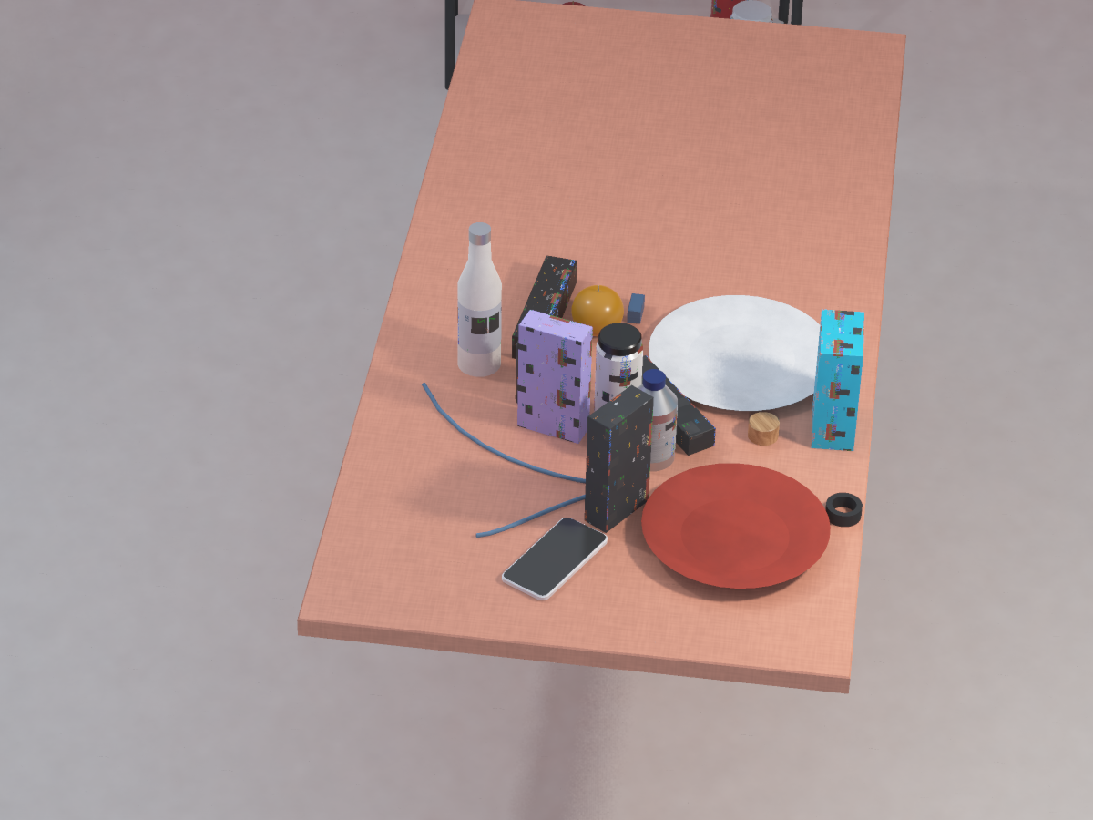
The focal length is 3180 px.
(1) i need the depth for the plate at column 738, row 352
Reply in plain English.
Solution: In this image, the depth of the plate at column 738, row 352 is roughly 14.6 ft.
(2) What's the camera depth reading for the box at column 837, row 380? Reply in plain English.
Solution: The box at column 837, row 380 lies at roughly 13.8 ft from the camera.
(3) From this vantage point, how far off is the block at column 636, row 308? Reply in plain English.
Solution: The block at column 636, row 308 has a depth from the camera of 14.7 ft.
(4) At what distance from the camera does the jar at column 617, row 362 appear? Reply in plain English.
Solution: Judging by eye, the jar at column 617, row 362 is 13.9 ft from the camera.
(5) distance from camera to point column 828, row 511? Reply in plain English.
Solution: From the viewpoint of this photo, point column 828, row 511 is 13.7 ft away.
